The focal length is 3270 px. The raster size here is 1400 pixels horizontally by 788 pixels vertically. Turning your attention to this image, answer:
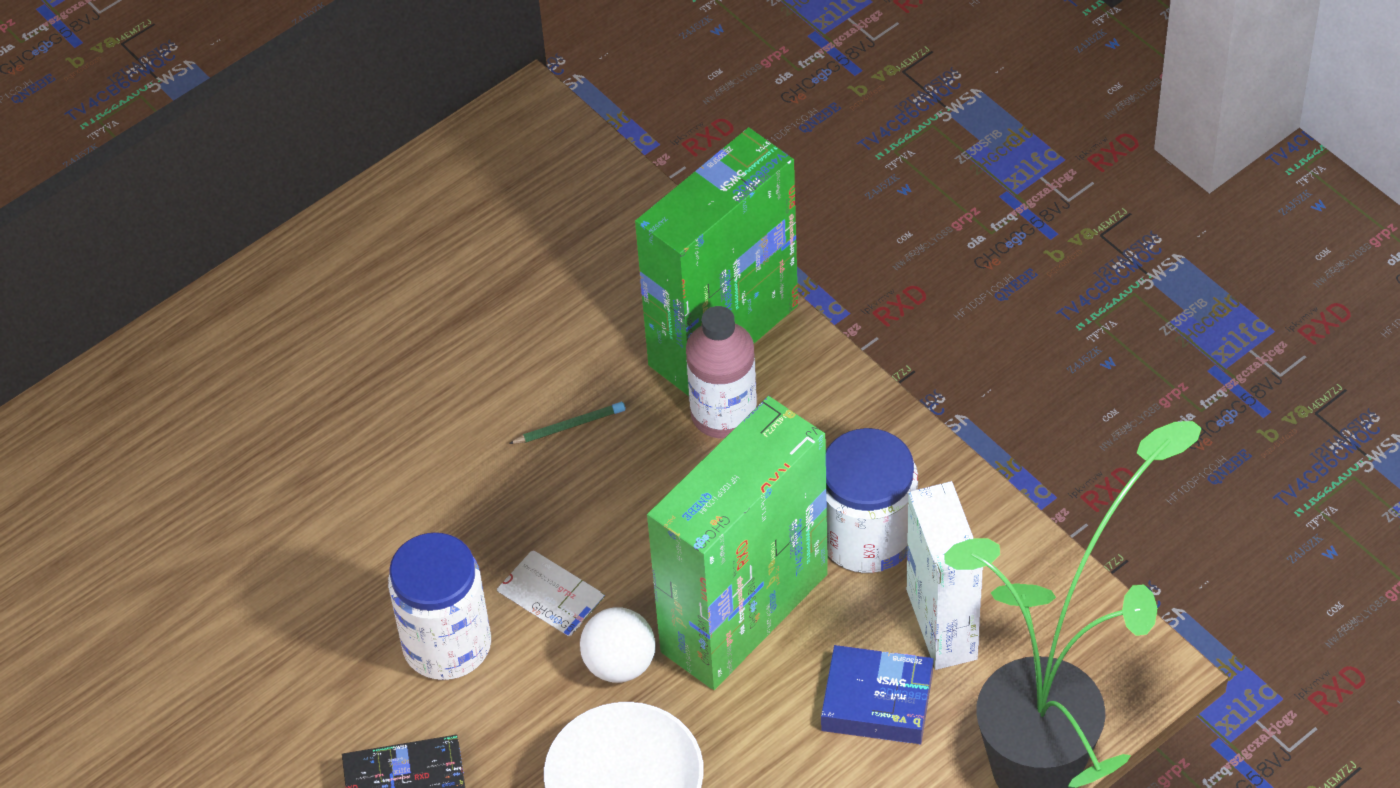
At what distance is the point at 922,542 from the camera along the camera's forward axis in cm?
282.7

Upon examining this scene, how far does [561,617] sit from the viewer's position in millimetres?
2964

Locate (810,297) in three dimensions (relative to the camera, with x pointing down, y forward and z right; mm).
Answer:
(-124, 4202, 142)

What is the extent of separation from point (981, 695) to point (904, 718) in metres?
0.10

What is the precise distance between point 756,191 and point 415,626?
1.643 feet

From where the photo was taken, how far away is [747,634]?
2.90 m

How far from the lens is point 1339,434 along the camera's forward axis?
4.04 m

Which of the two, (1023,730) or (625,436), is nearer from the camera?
(1023,730)

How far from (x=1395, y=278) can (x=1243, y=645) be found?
0.59 m

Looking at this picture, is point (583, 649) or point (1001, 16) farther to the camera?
point (1001, 16)

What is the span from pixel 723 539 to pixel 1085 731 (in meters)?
0.35

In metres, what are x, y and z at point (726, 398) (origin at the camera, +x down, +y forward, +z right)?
(0.004, 3.021, 0.024)

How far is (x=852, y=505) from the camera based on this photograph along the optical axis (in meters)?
2.89

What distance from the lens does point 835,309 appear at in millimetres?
4189

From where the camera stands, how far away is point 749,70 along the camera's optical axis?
4.43 metres

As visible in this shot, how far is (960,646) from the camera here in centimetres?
289.4

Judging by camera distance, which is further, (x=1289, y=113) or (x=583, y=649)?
(x=1289, y=113)
